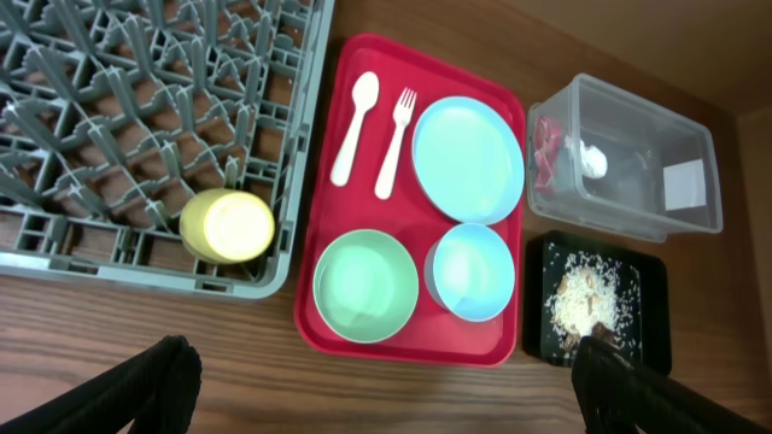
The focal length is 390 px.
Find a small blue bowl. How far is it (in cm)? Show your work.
Pixel: (471, 264)
Edges: (439, 240), (505, 306)
Span in pixels = √((505 − 439)² + (306 − 240)²) = 93 px
Physical span ≈ 11.5 cm
Depth = focal length × physical span / span in pixels = 390 × 11.5 / 93 = 48.2 cm
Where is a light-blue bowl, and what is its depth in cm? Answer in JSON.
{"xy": [467, 154], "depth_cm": 55.8}
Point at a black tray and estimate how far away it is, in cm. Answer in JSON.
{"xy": [545, 264], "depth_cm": 57.9}
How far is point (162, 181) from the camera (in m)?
0.384
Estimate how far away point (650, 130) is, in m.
0.661
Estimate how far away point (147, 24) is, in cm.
40.9
